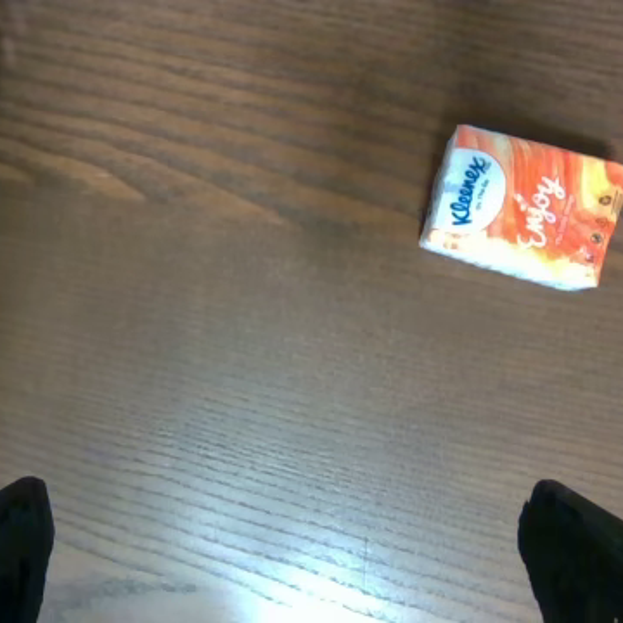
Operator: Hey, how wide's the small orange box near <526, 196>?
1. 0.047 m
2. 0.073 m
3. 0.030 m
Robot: 2
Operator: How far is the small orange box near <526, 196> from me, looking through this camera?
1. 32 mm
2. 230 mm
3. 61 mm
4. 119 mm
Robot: 2
